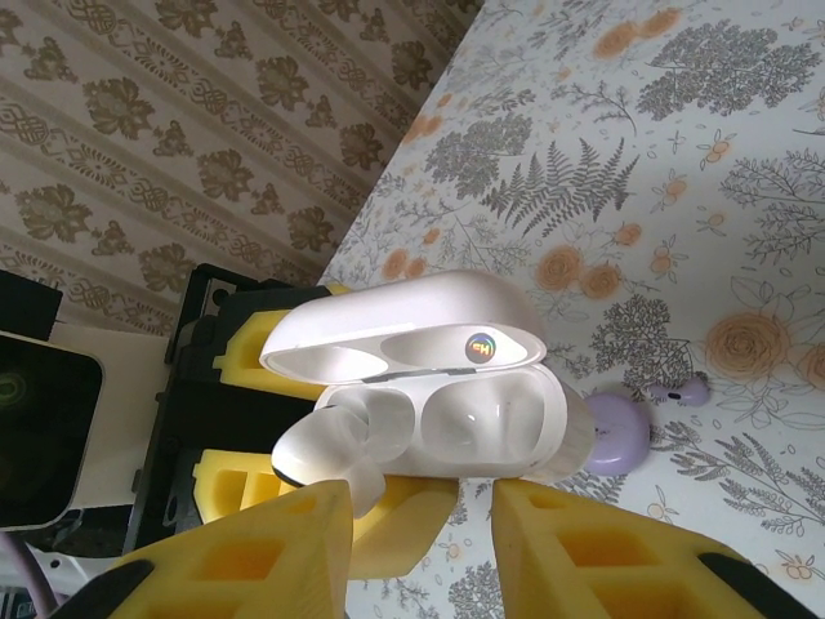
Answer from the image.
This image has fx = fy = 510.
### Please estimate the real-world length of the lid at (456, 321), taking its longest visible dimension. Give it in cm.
Roughly 5.3 cm

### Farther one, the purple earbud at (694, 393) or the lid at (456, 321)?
The purple earbud

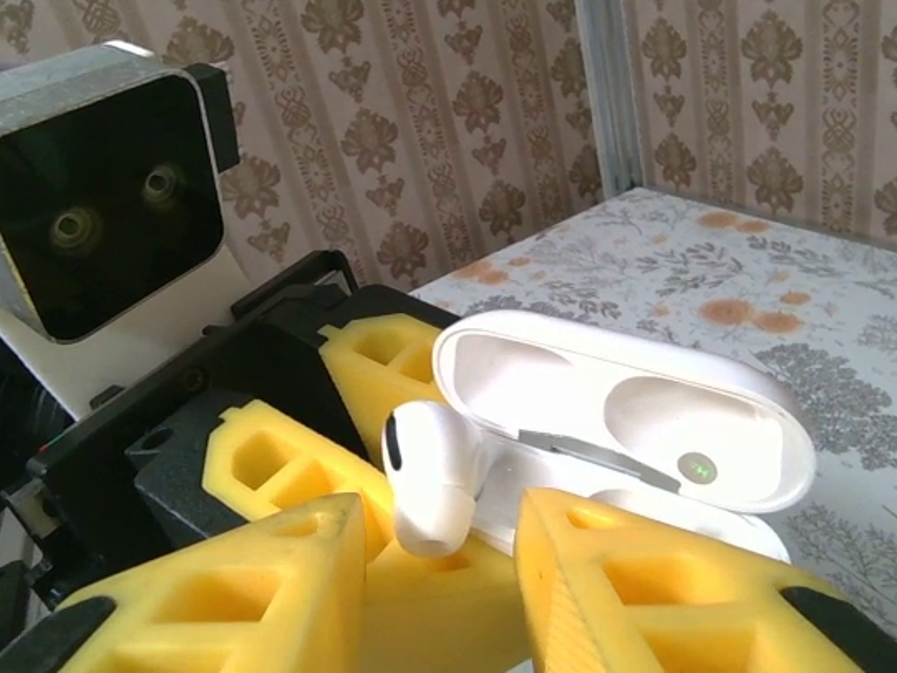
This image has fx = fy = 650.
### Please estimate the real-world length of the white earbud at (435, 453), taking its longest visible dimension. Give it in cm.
Roughly 2.1 cm

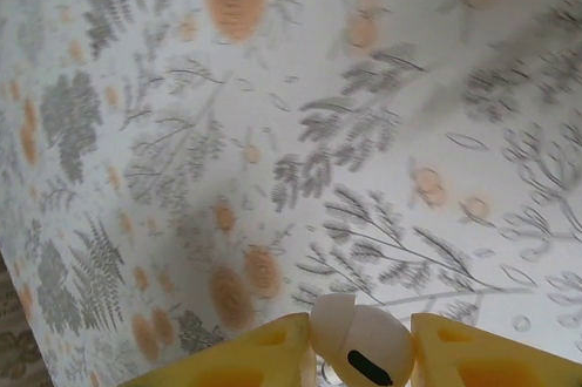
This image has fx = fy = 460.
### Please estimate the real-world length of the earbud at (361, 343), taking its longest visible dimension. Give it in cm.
Roughly 2.0 cm

